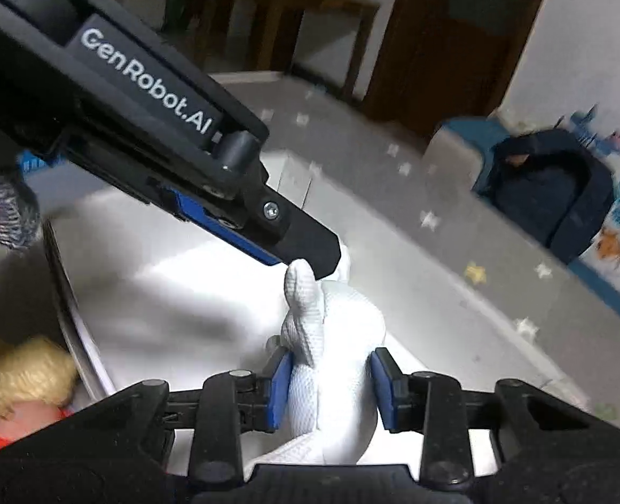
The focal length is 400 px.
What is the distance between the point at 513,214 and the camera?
109.7 centimetres

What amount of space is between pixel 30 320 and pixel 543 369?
338 millimetres

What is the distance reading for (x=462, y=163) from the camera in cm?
112.4

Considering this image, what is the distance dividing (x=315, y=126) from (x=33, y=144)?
483 mm

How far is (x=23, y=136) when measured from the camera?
0.091 m

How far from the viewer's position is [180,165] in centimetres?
9.6

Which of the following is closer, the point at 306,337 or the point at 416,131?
the point at 306,337

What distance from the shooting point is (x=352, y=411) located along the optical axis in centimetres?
12.0

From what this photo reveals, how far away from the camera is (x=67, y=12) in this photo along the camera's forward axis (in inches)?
2.49

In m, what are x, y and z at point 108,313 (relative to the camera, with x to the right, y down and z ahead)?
(-0.135, 0.040, 0.239)

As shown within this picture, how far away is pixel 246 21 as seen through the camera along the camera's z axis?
3417 millimetres

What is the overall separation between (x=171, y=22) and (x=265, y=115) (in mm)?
4016

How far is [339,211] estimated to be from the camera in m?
0.296

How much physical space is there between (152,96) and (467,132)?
1239 mm

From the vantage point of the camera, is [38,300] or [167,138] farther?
[38,300]

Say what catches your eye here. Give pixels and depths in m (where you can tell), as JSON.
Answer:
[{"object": "white plush rabbit", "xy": [336, 371], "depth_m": 0.125}, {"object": "white open box", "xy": [80, 334], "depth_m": 0.147}, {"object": "peanut-shaped plush", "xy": [24, 379], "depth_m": 0.157}, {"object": "red toy", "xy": [18, 427]}]

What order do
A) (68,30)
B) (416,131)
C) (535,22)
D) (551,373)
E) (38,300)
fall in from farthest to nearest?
(416,131)
(535,22)
(38,300)
(551,373)
(68,30)

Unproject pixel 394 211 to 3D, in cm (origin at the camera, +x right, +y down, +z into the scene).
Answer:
(9.1, -4.4, 42.1)
